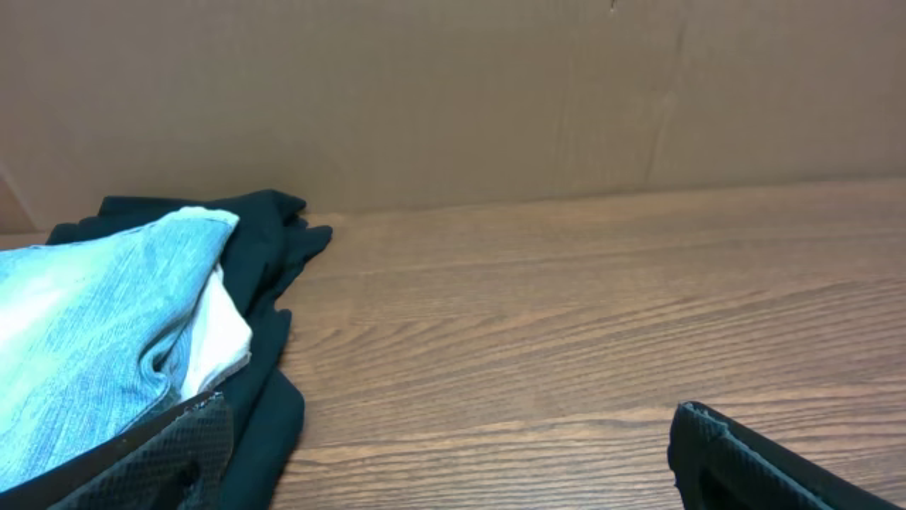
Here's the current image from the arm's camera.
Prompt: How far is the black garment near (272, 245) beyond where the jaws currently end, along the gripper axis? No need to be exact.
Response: 34cm

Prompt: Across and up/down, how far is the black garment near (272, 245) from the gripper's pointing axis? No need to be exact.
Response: left: 18cm, then down: 12cm

